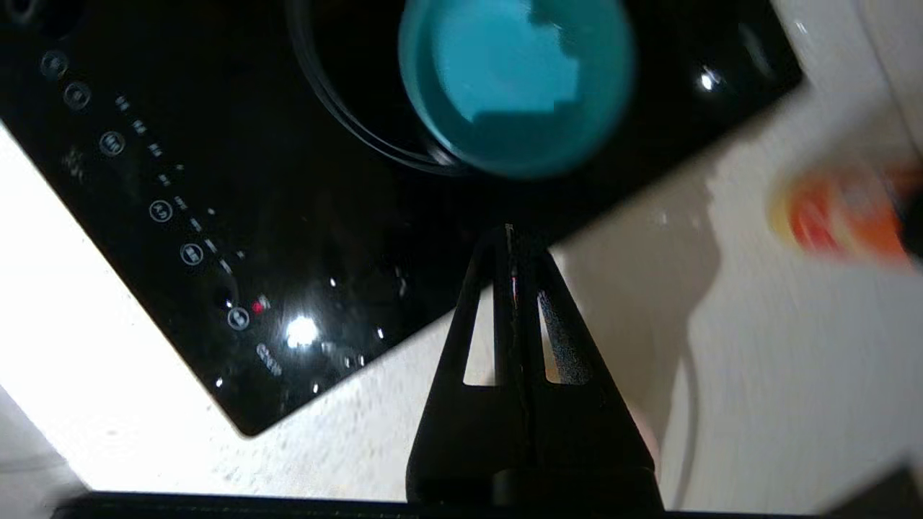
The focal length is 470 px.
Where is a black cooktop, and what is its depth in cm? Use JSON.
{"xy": [216, 180], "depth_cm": 27.4}
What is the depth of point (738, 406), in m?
0.327
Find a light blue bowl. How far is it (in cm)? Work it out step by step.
Pixel: (516, 80)
Endpoints: (404, 89), (632, 89)
Span in the image = 632 − 404 = 228 px
Real span ≈ 12.4 cm
Depth = focal length × real span ÷ span in the image = 470 × 12.4 ÷ 228 = 25.6 cm
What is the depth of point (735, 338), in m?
0.321
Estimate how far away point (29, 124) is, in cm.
26.0
